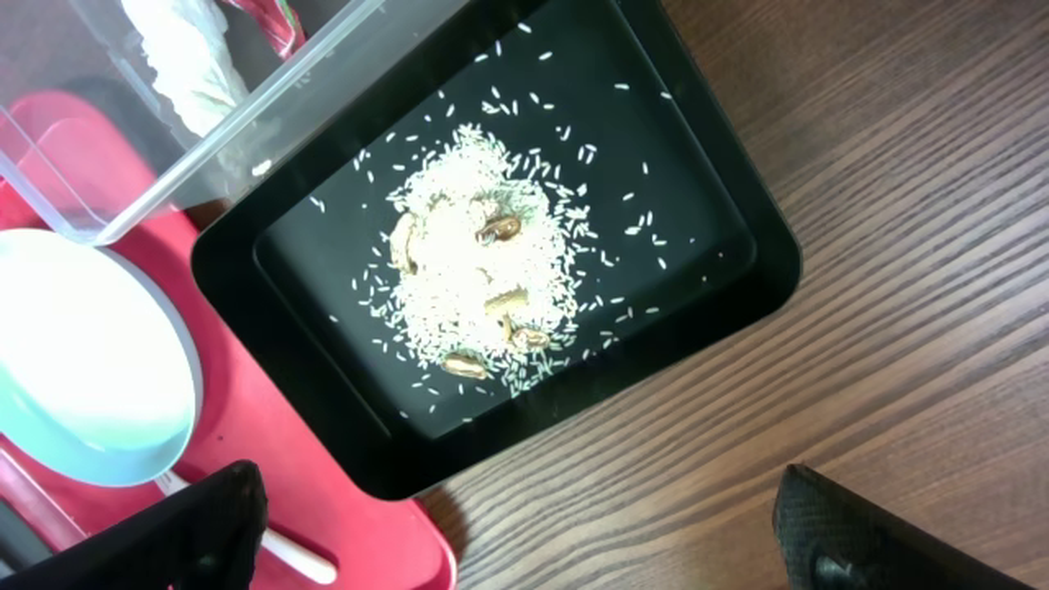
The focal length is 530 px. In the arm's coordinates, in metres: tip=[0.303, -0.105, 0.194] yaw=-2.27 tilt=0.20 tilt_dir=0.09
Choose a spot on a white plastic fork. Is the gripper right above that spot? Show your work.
White plastic fork: at (292, 554)
Going straight down, the gripper lands at: (574, 252)
Gap right in the picture ≈ -0.195 m
Gap up in the picture ≈ -0.231 m
Picture right, in the arm's axes = (cos(yaw), sin(yaw)) = (cos(-2.27), sin(-2.27)) = (-0.644, -0.765)
Picture up, in the arm's axes = (-sin(yaw), cos(yaw)) = (0.765, -0.644)
Move = gap right × picture right + gap up × picture up = -0.195 × (-0.644, -0.765) + (-0.231) × (0.765, -0.644) = (-0.051, 0.298) m
Goal = tip + move = (0.303, -0.105) + (-0.051, 0.298) = (0.252, 0.193) m
Distance to move = √((-0.051)² + 0.298²) = 0.302 m
Lined up (within 0.02 m)? 0.302 ≥ 0.02, so no
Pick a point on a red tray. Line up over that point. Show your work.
Red tray: at (381, 540)
Going straight down, the gripper lands at: (574, 252)
Gap right in the picture ≈ -0.128 m
Gap up in the picture ≈ -0.212 m
Picture right, in the arm's axes = (cos(yaw), sin(yaw)) = (cos(-2.27), sin(-2.27)) = (-0.644, -0.765)
Picture up, in the arm's axes = (-sin(yaw), cos(yaw)) = (0.765, -0.644)
Move = gap right × picture right + gap up × picture up = -0.128 × (-0.644, -0.765) + (-0.212) × (0.765, -0.644) = (-0.080, 0.234) m
Goal = tip + move = (0.303, -0.105) + (-0.080, 0.234) = (0.223, 0.129) m
Distance to move = √((-0.080)² + 0.234²) = 0.247 m
Already lined up (within 0.02 m)? 0.247 ≥ 0.02, so no
